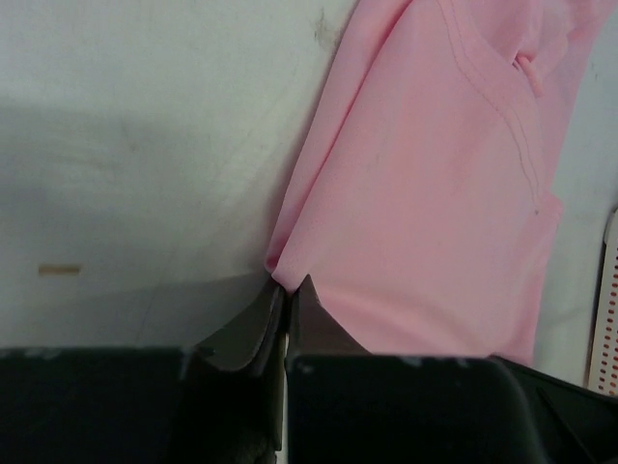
**Question:** So how far away from us is the point at (545, 279) in this picture? In inches, please.
**Answer:** Roughly 13.7 in.

**Question:** So how far away from us is the point at (156, 164) in this picture? In inches, please.
**Answer:** Roughly 4.6 in.

**Question:** So how far away from us is the point at (573, 250) in this picture? In inches, please.
**Answer:** Roughly 15.3 in.

